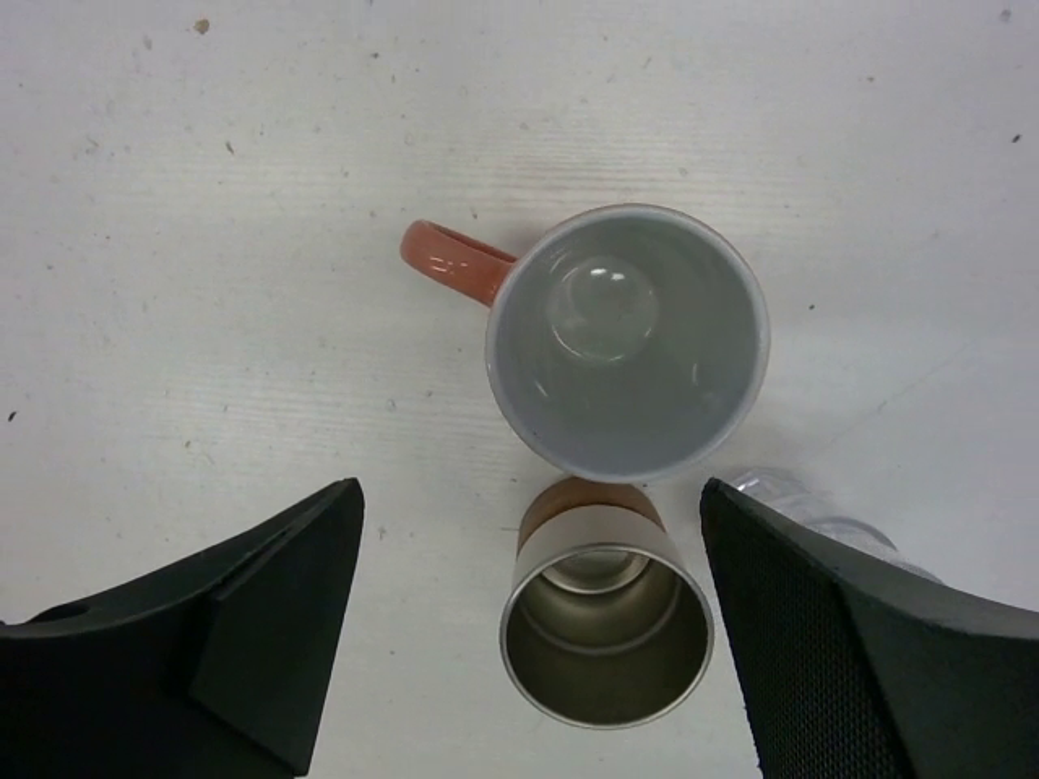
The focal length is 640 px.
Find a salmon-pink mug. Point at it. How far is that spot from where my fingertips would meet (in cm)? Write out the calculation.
Where the fingertips would meet: at (526, 476), depth ≈ 14.9 cm
Salmon-pink mug: at (629, 323), depth ≈ 28.3 cm
Forward = object depth - fingertip depth = 28.3 - 14.9 = 13.4 cm
Right of the fingertips ≈ 4.4 cm
Down from the fingertips ≈ -5.1 cm
Straight-line distance = sqrt(forward^2 + right^2 + down^2) = sqrt(13.4^2 + 4.4^2 + (-5.1)^2) = 15.0 cm
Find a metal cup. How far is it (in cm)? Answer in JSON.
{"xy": [607, 628], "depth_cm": 29.2}
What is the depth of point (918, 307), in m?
0.280
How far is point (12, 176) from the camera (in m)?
0.273
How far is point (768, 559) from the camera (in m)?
0.110
